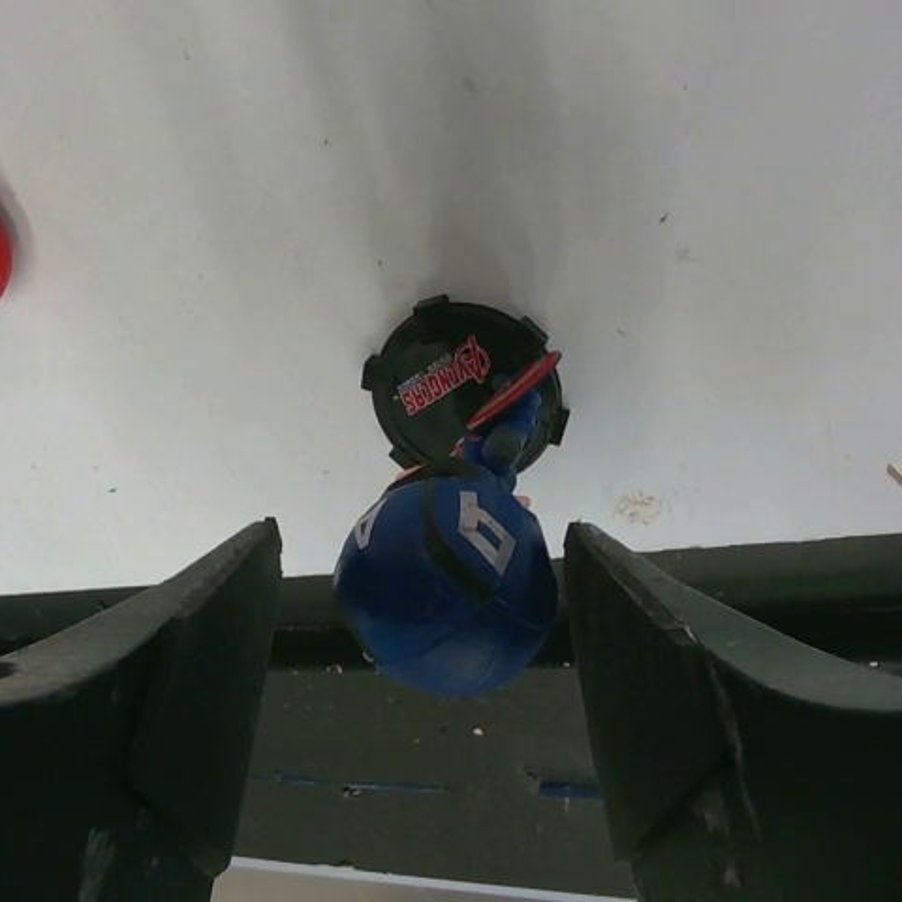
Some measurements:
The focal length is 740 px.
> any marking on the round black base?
It has a red Avengers logo printed on it.
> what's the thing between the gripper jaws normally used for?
play or display
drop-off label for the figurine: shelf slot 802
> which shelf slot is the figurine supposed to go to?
It goes to shelf slot 802.
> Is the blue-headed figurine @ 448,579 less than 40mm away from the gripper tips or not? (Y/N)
Y
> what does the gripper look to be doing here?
picking up or placing a figurine
